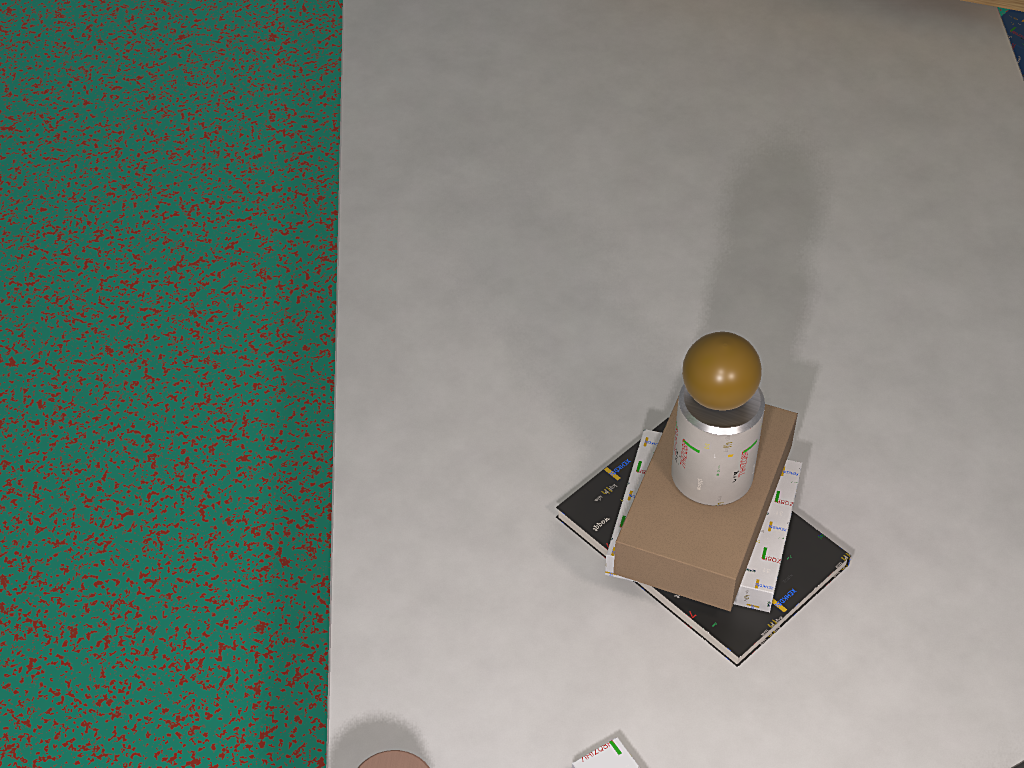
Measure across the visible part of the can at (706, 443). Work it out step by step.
Real size: about 7.2 cm
Endpoints: (674, 440), (757, 448)
Size in pixels = sqrt((757 - 674)^2 + (448 - 440)^2) = 83 px
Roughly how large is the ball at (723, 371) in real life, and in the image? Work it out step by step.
Real size: about 6.5 cm
Endpoints: (682, 371), (761, 371)
Size in pixels = 761 - 682 = 79 px
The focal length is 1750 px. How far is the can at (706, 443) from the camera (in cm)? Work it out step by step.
Distance from the camera = focal length * real size / size in pixels = 1750 * 7.2 / 83 = 151.8 cm
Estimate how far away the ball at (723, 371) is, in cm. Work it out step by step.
Distance from the camera = focal length * real size / size in pixels = 1750 * 6.5 / 79 = 144.0 cm
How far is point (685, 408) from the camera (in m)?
1.493
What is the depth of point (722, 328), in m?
1.833
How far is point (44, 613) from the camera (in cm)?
240.3
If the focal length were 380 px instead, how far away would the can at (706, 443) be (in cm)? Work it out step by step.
Distance from the camera = focal length * real size / size in pixels = 380 * 7.2 / 83 = 33.0 cm
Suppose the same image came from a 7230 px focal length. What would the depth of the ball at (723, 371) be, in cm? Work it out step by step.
Distance from the camera = focal length * real size / size in pixels = 7230 * 6.5 / 79 = 594.9 cm
